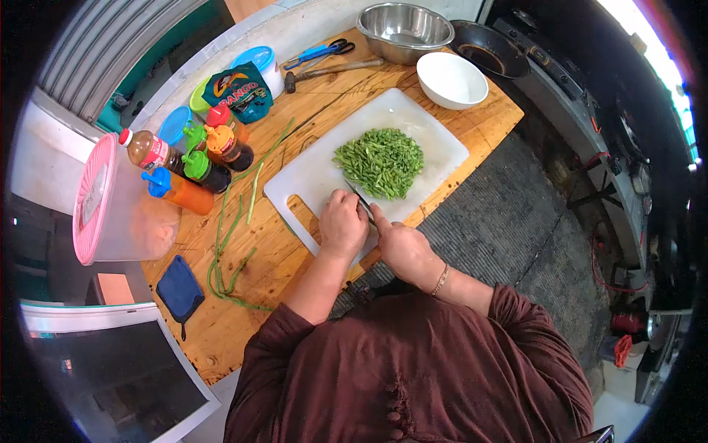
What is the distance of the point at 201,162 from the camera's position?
36.3cm

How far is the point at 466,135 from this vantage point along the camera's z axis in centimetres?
47.2

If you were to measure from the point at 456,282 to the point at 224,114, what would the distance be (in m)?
0.545

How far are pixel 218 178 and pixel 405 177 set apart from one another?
1.400 ft

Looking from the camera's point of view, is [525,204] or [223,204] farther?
[525,204]

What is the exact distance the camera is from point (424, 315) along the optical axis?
0.279m

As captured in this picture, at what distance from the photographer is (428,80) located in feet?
1.352

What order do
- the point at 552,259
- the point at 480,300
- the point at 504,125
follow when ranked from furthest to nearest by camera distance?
the point at 552,259 → the point at 504,125 → the point at 480,300

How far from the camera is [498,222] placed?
4.062 feet

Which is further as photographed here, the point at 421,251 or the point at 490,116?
the point at 490,116

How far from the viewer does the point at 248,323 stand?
412mm

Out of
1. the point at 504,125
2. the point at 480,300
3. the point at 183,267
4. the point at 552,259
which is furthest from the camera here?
the point at 552,259

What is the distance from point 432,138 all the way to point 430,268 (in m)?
0.289

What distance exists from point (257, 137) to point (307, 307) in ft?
1.343

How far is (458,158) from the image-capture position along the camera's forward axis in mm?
454

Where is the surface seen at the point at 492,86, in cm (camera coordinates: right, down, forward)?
(40.3, -39.2, 50.8)

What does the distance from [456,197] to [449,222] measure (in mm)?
162

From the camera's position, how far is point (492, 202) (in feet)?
4.164

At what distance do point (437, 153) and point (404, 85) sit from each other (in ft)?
0.712

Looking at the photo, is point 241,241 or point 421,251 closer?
point 421,251

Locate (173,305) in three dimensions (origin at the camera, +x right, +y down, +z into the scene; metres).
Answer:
(-0.469, 0.224, 0.400)

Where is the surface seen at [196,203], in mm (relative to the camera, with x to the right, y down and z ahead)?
(-363, -32, 415)

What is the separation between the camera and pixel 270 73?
1.418ft
